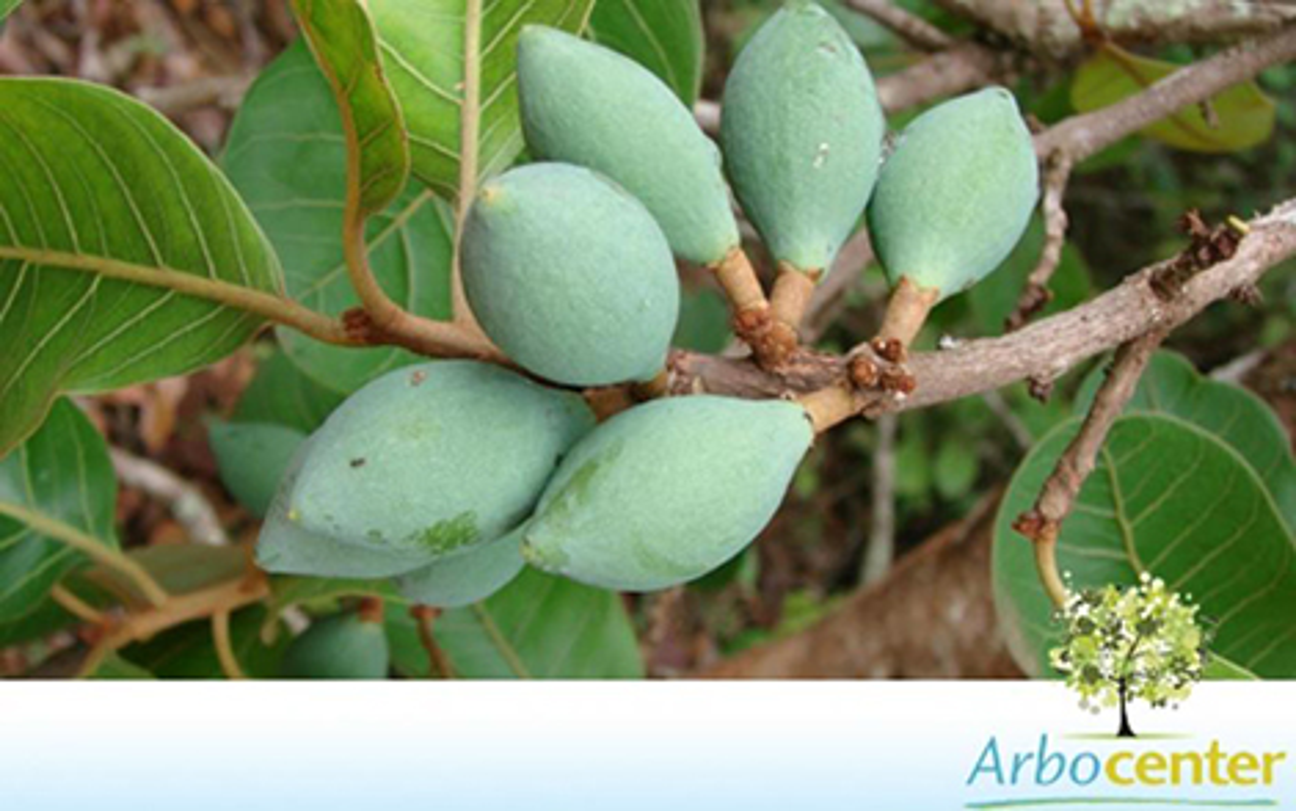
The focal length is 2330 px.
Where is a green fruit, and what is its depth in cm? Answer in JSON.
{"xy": [417, 470], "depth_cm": 24.7}
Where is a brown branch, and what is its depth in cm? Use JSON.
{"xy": [1082, 459], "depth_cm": 28.6}
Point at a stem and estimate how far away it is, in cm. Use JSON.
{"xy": [754, 310], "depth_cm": 26.0}
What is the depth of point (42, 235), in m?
0.284
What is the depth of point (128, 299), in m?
0.284
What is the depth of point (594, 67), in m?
0.258
